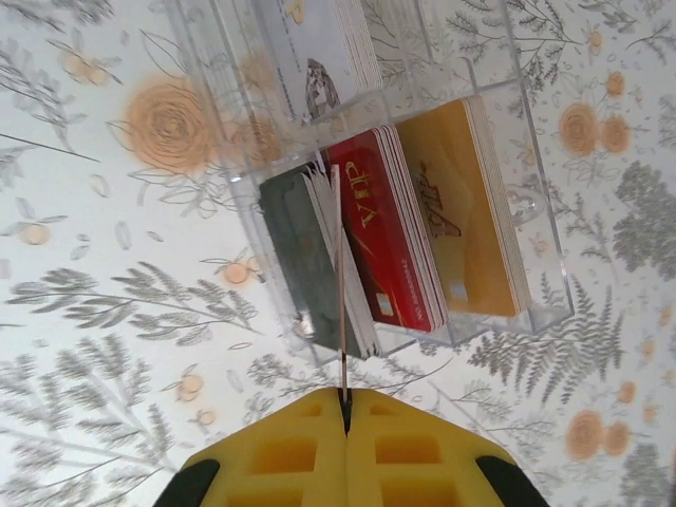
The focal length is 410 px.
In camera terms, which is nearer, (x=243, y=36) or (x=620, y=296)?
(x=243, y=36)

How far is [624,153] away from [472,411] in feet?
0.78

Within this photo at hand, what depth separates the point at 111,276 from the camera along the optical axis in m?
0.19

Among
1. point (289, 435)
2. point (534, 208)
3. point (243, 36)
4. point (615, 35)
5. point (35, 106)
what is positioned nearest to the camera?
point (289, 435)

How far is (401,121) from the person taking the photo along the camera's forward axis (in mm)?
169

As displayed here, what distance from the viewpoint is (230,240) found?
0.697ft

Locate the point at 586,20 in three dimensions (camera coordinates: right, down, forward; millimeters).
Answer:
(184, -174, 305)

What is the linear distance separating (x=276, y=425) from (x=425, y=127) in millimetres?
126

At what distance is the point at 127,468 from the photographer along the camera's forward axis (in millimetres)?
199

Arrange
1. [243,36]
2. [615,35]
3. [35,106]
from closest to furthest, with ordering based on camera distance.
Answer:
[35,106] → [243,36] → [615,35]

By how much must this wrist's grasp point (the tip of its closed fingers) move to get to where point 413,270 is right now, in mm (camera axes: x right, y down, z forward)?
(28, -29, 71)

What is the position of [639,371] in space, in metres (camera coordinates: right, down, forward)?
(0.256, 0.101, 0.350)

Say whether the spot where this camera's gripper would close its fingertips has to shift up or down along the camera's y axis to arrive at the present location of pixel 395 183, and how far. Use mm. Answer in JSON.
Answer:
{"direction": "up", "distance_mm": 62}

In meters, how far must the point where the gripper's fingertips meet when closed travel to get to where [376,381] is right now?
0.16

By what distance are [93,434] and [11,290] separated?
0.248ft

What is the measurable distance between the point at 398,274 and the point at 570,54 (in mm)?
248

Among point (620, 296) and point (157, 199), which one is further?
point (620, 296)

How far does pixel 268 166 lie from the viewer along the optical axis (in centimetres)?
21.8

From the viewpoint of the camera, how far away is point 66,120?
7.18 inches

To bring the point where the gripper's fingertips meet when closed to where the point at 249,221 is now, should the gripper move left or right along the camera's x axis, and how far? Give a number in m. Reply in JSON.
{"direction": "left", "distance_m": 0.049}

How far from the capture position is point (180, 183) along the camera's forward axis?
20.2cm

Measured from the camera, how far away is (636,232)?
33.9 cm

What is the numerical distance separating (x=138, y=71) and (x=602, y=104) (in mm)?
324

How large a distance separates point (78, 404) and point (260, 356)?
86 mm

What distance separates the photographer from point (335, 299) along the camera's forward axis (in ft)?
0.59

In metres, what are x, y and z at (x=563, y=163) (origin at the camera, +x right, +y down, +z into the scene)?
(0.164, -0.066, 0.302)

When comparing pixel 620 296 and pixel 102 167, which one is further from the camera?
pixel 620 296
